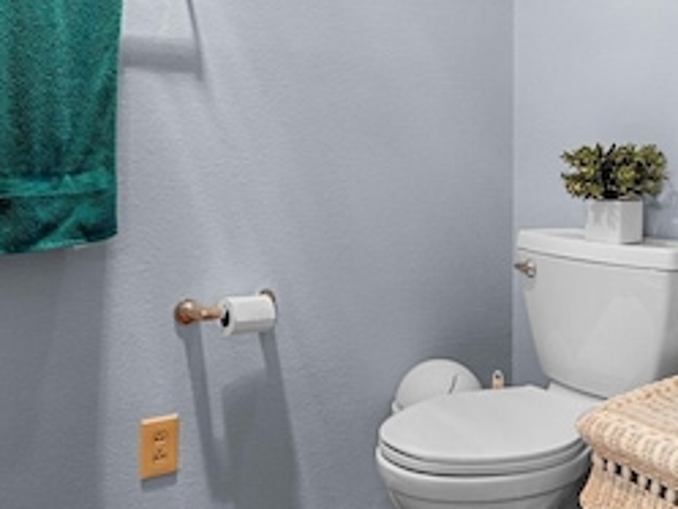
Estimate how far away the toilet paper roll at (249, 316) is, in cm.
170.6
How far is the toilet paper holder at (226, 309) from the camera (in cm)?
171.5
